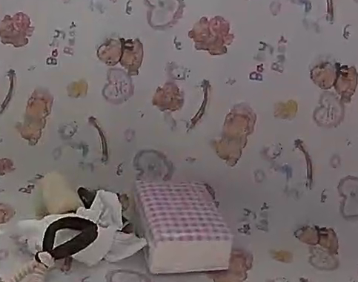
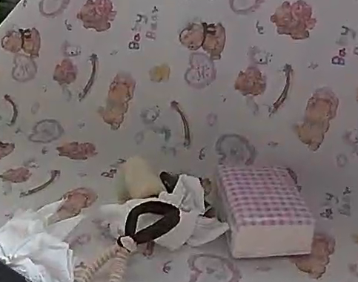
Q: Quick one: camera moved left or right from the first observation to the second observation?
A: Left
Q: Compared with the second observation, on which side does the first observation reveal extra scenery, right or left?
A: Right
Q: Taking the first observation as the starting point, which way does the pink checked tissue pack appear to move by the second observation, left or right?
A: Right
